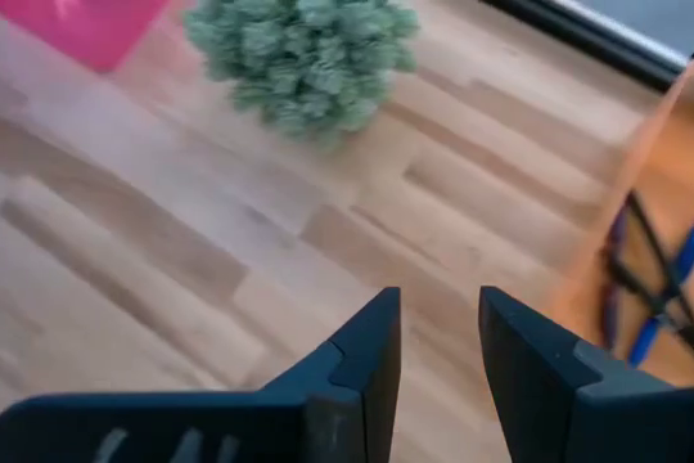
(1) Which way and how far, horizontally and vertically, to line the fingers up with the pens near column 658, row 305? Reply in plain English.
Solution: Getting the TCP in line with the pens near column 658, row 305 takes 18 cm to the right and 10 cm down.
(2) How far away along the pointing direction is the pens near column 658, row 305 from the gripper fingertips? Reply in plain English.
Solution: The forward distance from the fingertips along the approach axis to the pens near column 658, row 305 is 18 cm.
